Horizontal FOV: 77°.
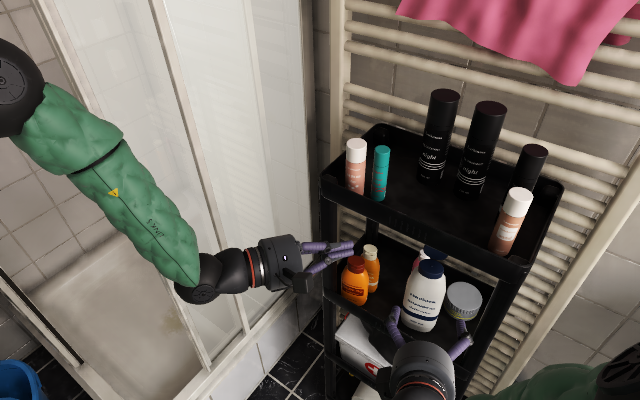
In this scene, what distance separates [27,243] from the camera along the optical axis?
1.345 meters

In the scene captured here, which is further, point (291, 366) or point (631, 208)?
point (291, 366)

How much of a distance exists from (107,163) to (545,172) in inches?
26.25

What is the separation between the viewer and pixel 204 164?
2.629 ft

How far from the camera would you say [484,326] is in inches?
25.21

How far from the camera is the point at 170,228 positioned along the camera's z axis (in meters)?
0.521

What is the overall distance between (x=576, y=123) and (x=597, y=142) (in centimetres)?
4.8

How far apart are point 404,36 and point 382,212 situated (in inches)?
12.51

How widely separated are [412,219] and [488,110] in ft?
0.623

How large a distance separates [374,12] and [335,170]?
0.286m

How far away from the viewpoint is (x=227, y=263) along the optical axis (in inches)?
23.68

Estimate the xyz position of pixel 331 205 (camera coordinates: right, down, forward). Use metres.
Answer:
(0.020, 0.010, 0.706)

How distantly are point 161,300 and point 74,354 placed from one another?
1.185ft

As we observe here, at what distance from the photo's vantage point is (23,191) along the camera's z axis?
4.170ft

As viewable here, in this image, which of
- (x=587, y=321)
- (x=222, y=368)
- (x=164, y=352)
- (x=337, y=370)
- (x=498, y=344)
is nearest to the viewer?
(x=587, y=321)

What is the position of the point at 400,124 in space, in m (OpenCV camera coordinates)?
(0.162, -0.152, 0.810)

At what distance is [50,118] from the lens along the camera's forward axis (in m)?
0.402

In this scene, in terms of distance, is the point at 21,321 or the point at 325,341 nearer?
the point at 325,341

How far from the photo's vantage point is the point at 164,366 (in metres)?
1.285

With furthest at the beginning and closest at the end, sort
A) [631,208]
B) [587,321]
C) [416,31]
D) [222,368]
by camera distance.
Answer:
1. [222,368]
2. [587,321]
3. [416,31]
4. [631,208]

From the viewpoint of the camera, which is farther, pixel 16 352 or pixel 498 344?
pixel 16 352

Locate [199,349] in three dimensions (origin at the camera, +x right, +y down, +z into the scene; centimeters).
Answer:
(-31.6, 39.2, 105.3)

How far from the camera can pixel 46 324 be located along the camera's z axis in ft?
3.355
